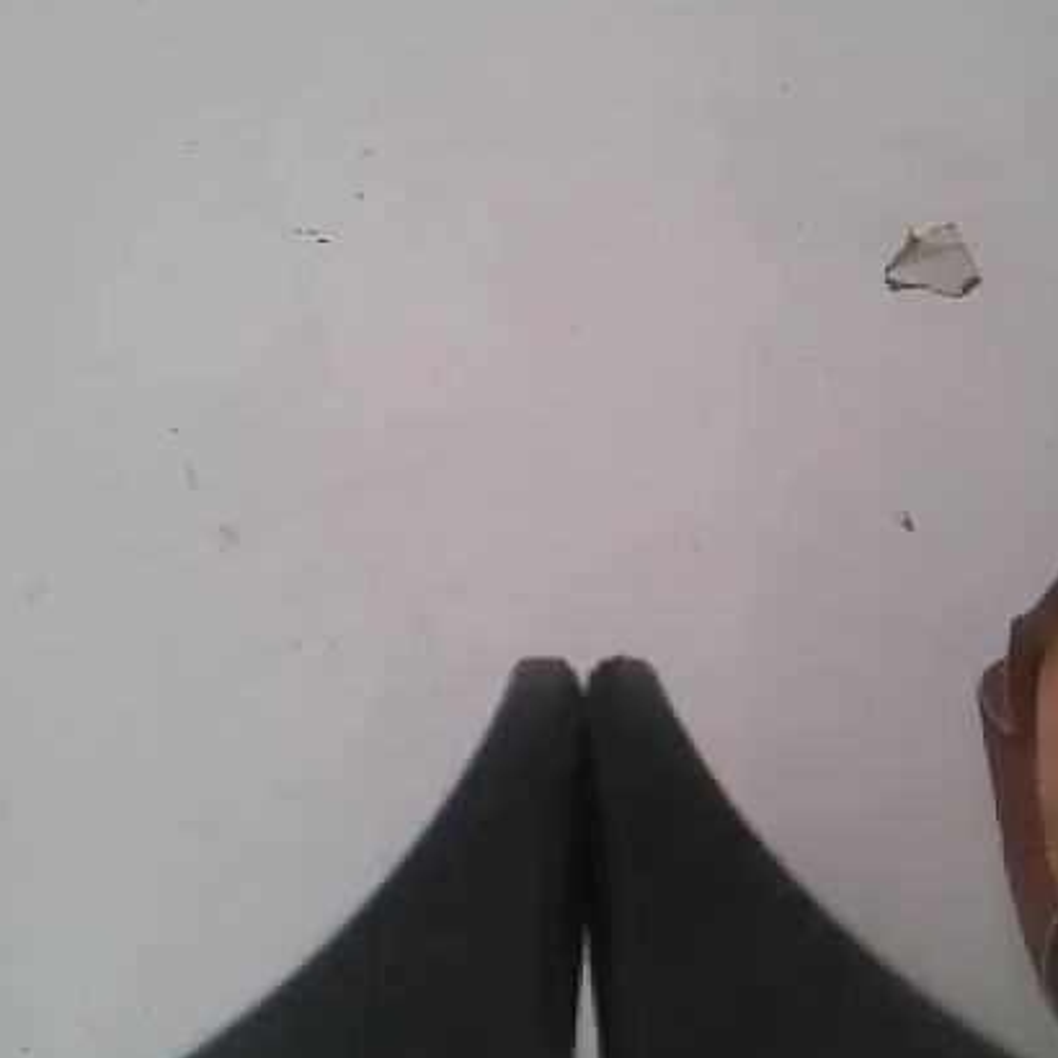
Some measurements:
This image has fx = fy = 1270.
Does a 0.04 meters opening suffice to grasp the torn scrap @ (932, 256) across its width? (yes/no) yes
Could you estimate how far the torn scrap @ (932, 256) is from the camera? 293 millimeters
